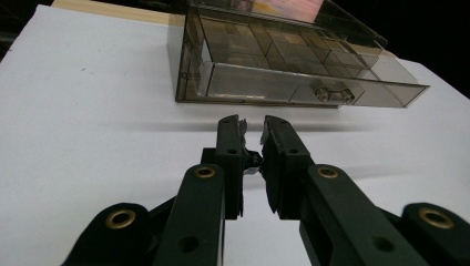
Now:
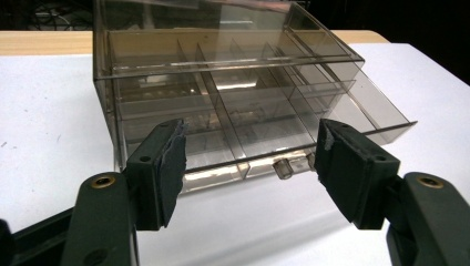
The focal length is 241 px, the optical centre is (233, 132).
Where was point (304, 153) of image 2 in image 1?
[338, 89]
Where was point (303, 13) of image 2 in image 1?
[336, 7]
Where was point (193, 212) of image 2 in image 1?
hidden
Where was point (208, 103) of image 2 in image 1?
[260, 51]
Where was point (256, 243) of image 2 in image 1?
hidden
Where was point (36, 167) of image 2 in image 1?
[108, 89]
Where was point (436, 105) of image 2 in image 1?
[443, 112]
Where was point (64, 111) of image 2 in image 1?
[129, 56]
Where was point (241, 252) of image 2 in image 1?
hidden
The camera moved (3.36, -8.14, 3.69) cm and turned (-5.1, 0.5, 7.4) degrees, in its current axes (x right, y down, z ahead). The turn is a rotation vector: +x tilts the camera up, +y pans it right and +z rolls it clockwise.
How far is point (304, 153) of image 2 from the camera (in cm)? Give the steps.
Same point in image 1: (338, 89)
Lens distortion: small
Corrected for the turn = (338, 89) rotated by (5.1, -0.5, -7.4) degrees = (330, 53)
Parallax in y = 53 − 153 = -100 px
Pixels from centre = 53 − 132 = -79 px
Depth = (focal length × move down − pixels from centre × move ahead) / parallax = (241 × (-8.14) − (-79) × 3.69) / (-100) = (-1961.74 − (-291.51)) / (-100) = -1670.23 / (-100) = 16.7 cm
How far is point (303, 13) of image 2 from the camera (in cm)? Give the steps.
Same point in image 1: (336, 7)
Lens distortion: small
Corrected for the turn = (336, 7) rotated by (5.1, -0.5, -7.4) degrees = (320, -34)
Parallax in y = -34 − 13 = -47 px
Pixels from centre = -34 − 132 = -166 px
Depth = (focal length × move down − pixels from centre × move ahead) / parallax = (241 × (-8.14) − (-166) × 3.69) / (-47) = (-1961.74 − (-612.54)) / (-47) = -1349.2 / (-47) = 28.7 cm
